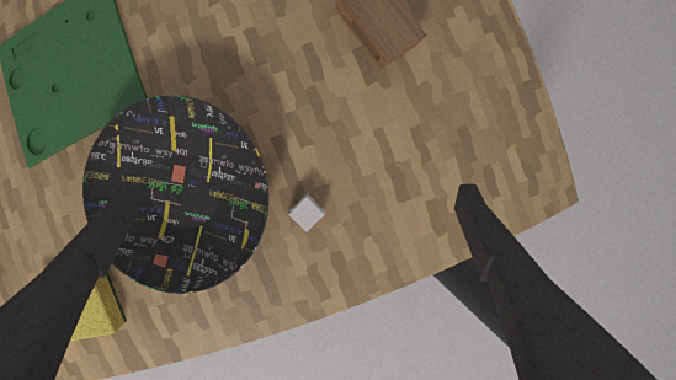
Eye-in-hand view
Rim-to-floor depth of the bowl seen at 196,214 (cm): 5.5
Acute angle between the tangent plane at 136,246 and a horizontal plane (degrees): 43
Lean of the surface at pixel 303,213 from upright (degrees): 90
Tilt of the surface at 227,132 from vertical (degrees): 42
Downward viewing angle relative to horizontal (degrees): 83
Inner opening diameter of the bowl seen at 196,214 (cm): 19.7
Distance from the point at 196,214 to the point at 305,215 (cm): 12.4
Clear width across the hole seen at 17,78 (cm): 3.0
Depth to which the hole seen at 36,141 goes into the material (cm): 0.7
